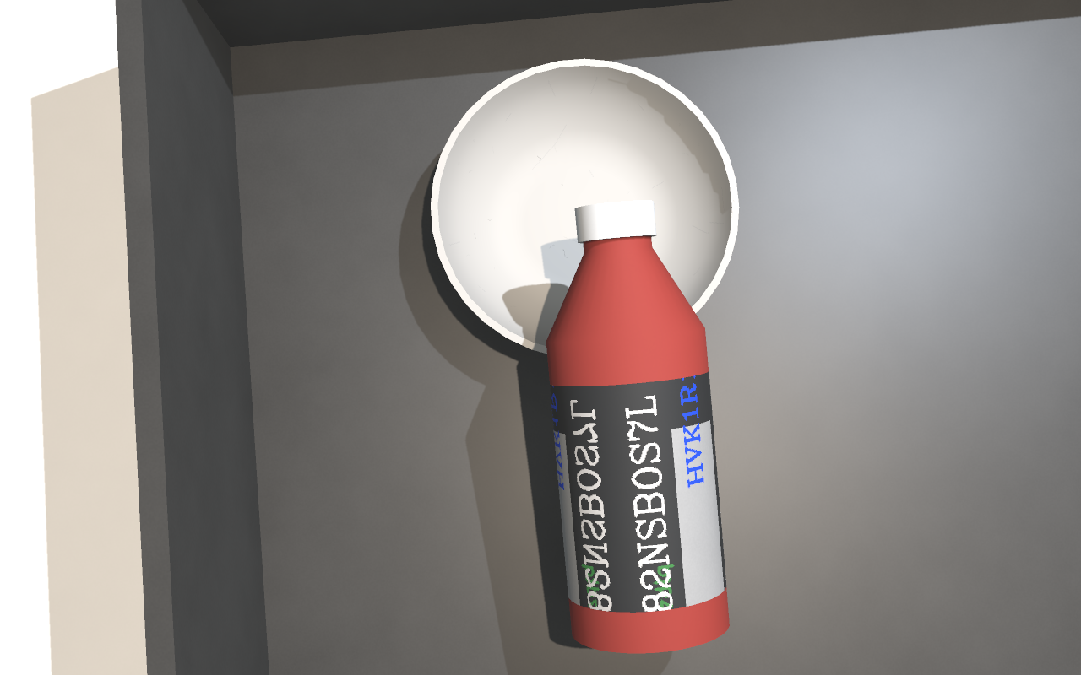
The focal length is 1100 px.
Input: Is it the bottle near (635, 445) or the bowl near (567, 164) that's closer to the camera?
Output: bottle
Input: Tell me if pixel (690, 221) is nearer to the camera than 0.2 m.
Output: No
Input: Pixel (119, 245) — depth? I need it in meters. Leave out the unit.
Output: 0.493
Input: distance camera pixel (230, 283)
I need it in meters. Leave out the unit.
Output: 0.463
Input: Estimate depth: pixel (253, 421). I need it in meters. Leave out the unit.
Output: 0.479
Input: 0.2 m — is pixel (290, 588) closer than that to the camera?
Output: No
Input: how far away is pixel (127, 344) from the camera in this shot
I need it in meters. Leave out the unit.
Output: 0.487
